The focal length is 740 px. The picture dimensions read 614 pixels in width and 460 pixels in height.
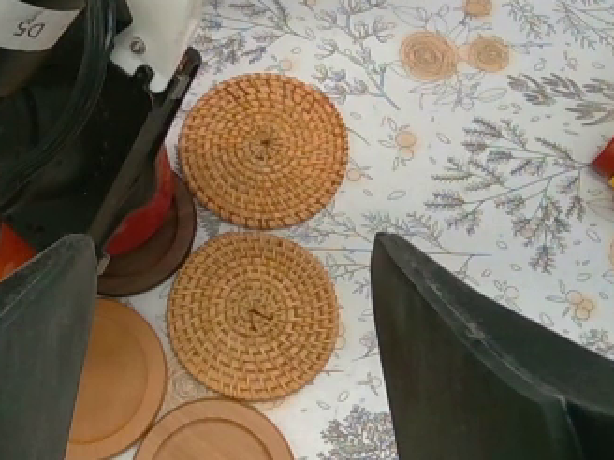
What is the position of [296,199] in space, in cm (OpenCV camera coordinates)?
(-0.7, -1.9, 45.3)

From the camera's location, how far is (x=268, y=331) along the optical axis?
42.6 cm

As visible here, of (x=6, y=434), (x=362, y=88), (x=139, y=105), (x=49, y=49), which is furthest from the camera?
(x=362, y=88)

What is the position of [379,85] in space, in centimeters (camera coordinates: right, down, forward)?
(4.7, -9.6, 48.7)

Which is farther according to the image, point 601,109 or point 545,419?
point 601,109

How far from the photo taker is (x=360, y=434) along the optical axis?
1.372 feet

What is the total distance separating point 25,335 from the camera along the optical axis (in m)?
0.101

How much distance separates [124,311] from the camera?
0.423 meters

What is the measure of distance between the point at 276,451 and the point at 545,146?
0.252 m

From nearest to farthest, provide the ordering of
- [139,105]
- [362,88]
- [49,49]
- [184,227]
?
1. [49,49]
2. [139,105]
3. [184,227]
4. [362,88]

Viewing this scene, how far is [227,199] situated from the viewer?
0.450 m

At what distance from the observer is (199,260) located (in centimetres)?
43.6

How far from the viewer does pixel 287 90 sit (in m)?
0.475

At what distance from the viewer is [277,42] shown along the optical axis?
19.40 inches

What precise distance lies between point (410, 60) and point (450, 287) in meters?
0.400

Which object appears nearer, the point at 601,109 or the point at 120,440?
the point at 120,440

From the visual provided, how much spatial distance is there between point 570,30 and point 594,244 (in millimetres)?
152

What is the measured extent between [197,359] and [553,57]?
30.8 cm

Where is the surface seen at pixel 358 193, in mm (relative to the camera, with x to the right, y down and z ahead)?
(31, -23, 462)

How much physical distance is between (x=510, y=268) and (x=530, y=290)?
0.67 inches

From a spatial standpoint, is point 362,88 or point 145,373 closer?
point 145,373

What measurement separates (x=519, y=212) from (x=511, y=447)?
404 millimetres

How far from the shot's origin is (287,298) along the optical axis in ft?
1.418
